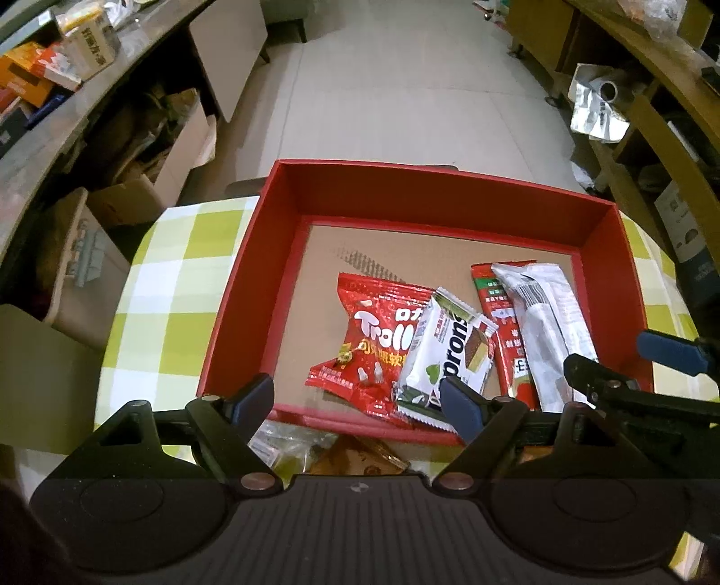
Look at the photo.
Estimate depth: point column 259, row 387. Measure in inches. Round it.
Answer: 5in
What's the depth to the red-and-green bar at column 495, row 306?
(1) 5in
(2) 10in
Answer: 2
If I drew a straight line from the red Trolli bag at column 369, row 333 to point column 351, row 309, how long would it be (inches)? Round it.
Answer: 1in
Give me the depth of the red box at column 252, row 288.
(1) 15in
(2) 9in
(3) 6in
Answer: 2
What is the distance between the red box at column 252, row 288 and the green-and-white checked cloth at column 176, row 288, measured point to point?
(1) 9in
(2) 5in
Answer: 2
